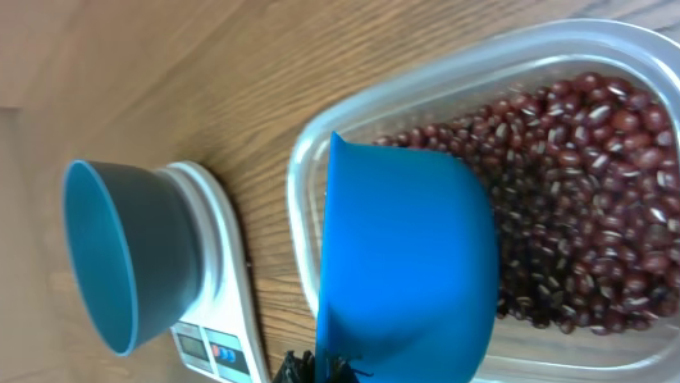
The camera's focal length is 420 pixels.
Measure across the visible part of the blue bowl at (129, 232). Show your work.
Physical size ≈ 13.9 cm
Edges: (105, 163), (159, 333)
Apparent size = √((159 − 105)² + (333 − 163)²) = 178 px
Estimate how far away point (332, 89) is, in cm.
27.2
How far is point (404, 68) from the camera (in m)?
0.232
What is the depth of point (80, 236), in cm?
40.9
